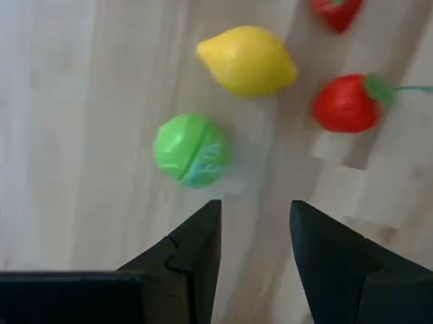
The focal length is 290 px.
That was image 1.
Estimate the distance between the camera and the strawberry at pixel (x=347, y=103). 17.5 cm
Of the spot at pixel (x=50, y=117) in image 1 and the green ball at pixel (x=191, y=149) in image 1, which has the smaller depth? the green ball at pixel (x=191, y=149) in image 1
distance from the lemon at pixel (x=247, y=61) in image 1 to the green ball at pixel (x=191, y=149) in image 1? 6.3 cm
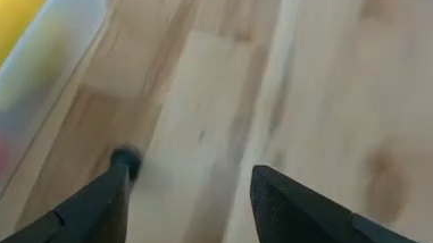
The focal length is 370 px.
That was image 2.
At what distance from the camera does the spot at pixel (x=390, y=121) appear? 19.0 cm
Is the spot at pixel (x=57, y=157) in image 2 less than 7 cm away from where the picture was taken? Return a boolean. false
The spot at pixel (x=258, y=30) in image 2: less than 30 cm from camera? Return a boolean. true
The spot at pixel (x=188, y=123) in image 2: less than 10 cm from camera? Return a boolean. false
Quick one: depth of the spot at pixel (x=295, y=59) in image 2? 19.9 cm
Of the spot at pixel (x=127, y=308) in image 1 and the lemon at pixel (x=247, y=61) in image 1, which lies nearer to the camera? the spot at pixel (x=127, y=308) in image 1
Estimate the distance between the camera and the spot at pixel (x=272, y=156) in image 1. 22.3 cm
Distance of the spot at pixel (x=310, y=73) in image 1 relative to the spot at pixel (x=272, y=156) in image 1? 6.6 cm
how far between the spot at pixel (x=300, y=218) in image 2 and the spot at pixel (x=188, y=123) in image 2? 10.3 cm
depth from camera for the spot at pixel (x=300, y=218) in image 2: 8.2 cm
